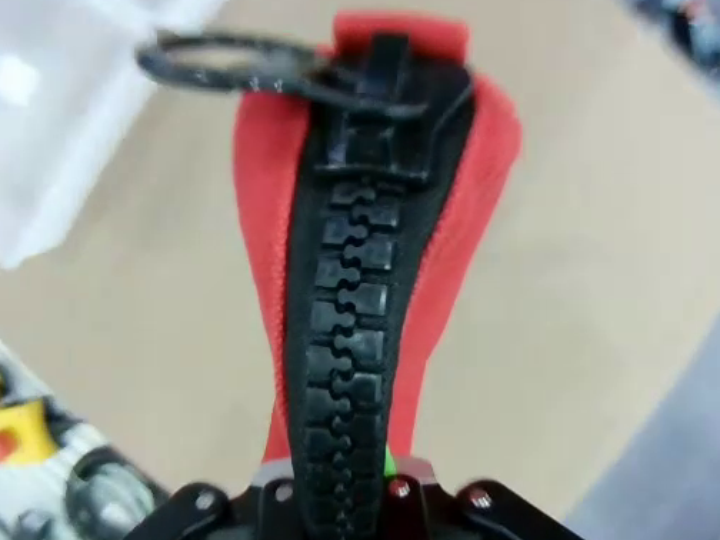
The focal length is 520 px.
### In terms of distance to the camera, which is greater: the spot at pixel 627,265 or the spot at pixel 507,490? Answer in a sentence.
Ranking the spot at pixel 627,265 and the spot at pixel 507,490 by depth, the farther comes out as the spot at pixel 627,265.

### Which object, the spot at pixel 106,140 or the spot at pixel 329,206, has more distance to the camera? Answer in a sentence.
As for the spot at pixel 106,140 and the spot at pixel 329,206, the farther away is the spot at pixel 106,140.

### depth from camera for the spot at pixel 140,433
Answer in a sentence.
The spot at pixel 140,433 lies at roughly 422 mm from the camera.

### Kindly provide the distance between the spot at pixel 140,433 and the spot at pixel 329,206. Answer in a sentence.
A string stretched from the spot at pixel 140,433 to the spot at pixel 329,206 would measure 410 mm.

